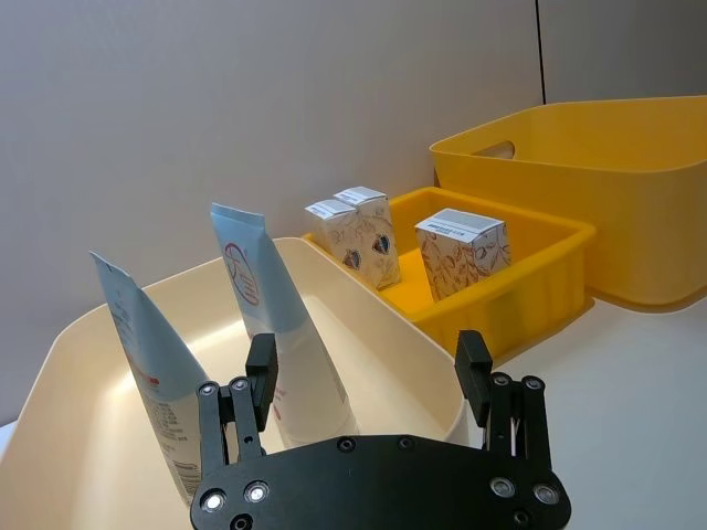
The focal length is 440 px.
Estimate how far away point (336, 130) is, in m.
0.478
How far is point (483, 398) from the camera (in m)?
0.151
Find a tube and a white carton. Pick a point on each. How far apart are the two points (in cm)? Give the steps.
Tube: at (168, 374), depth ≈ 19.8 cm
White carton: at (465, 247), depth ≈ 30.0 cm
Gap across the image ≈ 17.4 cm
Depth gap = 30.0 - 19.8 = 10.2 cm
Total distance = sqrt(gap across the image^2 + depth gap^2) = sqrt(17.4^2 + 10.2^2) = 20.2 cm
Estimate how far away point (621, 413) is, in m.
0.267
